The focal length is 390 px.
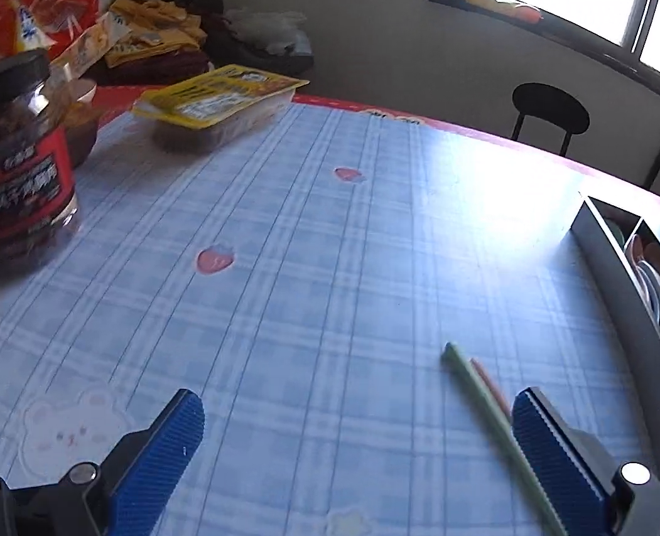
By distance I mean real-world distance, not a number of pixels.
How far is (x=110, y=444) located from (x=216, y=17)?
3.377 feet

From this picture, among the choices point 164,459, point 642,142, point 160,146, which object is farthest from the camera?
point 642,142

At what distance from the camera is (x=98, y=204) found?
0.916ft

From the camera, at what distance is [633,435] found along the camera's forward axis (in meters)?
0.168

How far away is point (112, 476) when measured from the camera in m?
0.065

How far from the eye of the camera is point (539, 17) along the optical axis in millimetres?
882

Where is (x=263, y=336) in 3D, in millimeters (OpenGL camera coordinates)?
(-36, -36, -205)

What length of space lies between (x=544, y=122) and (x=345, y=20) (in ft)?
2.352

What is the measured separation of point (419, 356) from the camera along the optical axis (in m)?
0.206

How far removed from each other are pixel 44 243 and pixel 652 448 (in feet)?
1.402

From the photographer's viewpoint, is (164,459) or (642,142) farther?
(642,142)

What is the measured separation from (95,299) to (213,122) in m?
0.183

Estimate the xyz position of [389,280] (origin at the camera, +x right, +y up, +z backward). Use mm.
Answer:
(38, -8, -249)

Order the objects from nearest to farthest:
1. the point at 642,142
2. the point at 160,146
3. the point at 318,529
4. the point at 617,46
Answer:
the point at 318,529 < the point at 160,146 < the point at 617,46 < the point at 642,142

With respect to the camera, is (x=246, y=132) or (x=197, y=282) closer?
(x=197, y=282)

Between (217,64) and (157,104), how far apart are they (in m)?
0.608

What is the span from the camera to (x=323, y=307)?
0.738ft

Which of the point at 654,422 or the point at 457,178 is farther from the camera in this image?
the point at 457,178

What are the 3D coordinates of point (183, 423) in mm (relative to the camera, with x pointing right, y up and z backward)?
(-42, -43, -97)

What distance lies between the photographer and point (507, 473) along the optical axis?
0.507 ft

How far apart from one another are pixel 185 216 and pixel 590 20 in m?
1.496

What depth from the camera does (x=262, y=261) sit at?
25.0 cm

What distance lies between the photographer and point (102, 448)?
5.60 inches
